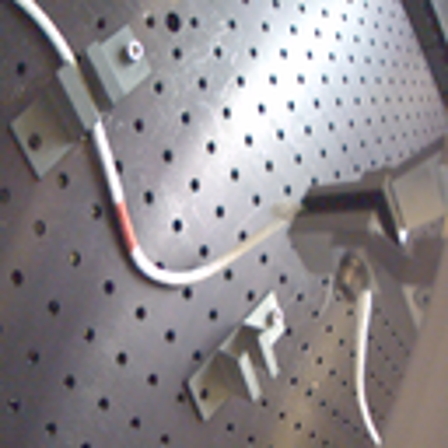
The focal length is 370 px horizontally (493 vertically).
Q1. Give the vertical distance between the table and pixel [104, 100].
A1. 1.7 cm

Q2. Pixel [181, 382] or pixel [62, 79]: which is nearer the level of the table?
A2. pixel [181, 382]

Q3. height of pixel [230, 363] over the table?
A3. 1.7 cm

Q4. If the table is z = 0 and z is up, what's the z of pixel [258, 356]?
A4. 2.1 cm

